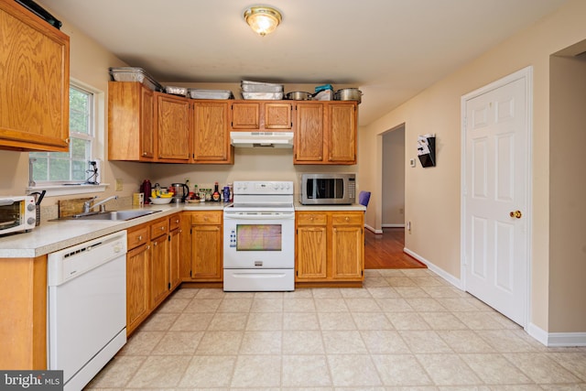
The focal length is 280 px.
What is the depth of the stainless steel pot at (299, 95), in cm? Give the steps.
Endpoints: (285, 95), (311, 95)
True span ~ 31.5 cm
Span in pixels = 311 - 285 = 26 px
Depth = focal length * true span / span in pixels = 280 * 31.5 / 26 = 339.2 cm
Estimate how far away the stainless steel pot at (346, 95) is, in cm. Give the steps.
Endpoints: (335, 92), (362, 96)
True span ~ 32.2 cm
Span in pixels = sqrt((362 - 335)**2 + (96 - 92)**2) = 27 px
Depth = focal length * true span / span in pixels = 280 * 32.2 / 27 = 333.9 cm
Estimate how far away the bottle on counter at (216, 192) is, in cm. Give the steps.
Endpoints: (216, 181), (216, 201)
True span ~ 25.0 cm
Span in pixels = 201 - 181 = 20 px
Depth = focal length * true span / span in pixels = 280 * 25.0 / 20 = 350.0 cm
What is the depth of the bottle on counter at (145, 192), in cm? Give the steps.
Endpoints: (146, 179), (144, 204)
True span ~ 30.2 cm
Span in pixels = sqrt((146 - 144)**2 + (204 - 179)**2) = 25 px
Depth = focal length * true span / span in pixels = 280 * 30.2 / 25 = 338.2 cm
